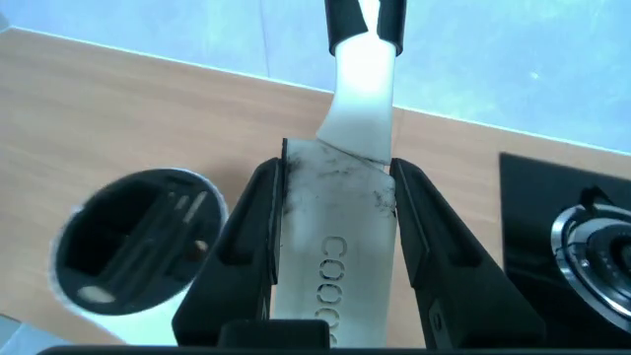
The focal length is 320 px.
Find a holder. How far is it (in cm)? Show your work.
Pixel: (134, 250)
Edges: (101, 325), (165, 168)
Span in the image = sqrt((165 - 101)**2 + (325 - 168)**2) = 170 px
Physical span ~ 16.0 cm
Distance = focal length * physical span / span in the image = 320 * 16.0 / 170 = 30.1 cm
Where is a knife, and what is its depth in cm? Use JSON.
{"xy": [339, 227], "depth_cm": 13.6}
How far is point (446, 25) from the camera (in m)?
0.542
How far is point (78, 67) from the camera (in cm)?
83.3
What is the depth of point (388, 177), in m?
0.144
